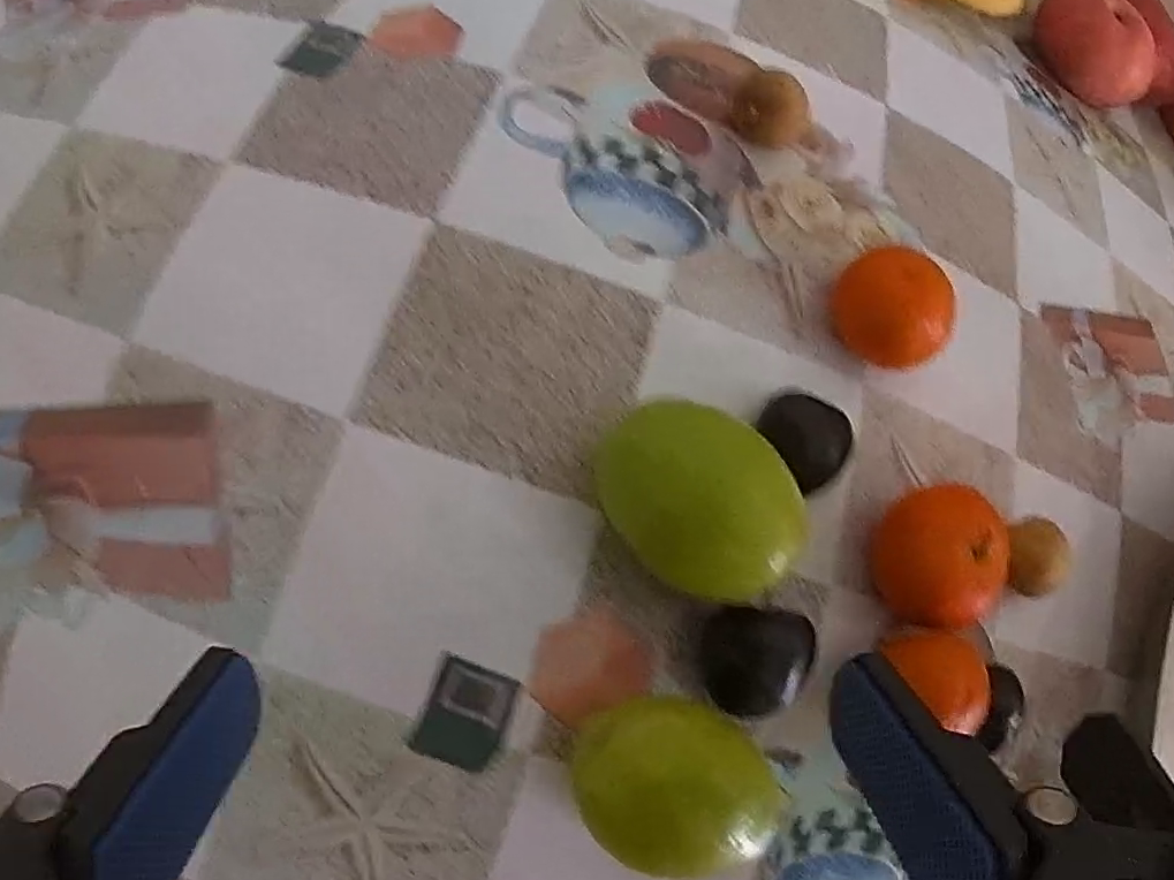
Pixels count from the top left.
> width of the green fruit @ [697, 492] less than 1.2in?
Nope
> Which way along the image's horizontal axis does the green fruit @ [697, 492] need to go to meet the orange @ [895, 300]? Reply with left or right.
right
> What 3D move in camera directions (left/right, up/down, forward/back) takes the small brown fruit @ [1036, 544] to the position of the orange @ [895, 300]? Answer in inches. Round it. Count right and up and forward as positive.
(-2, 3, 0)
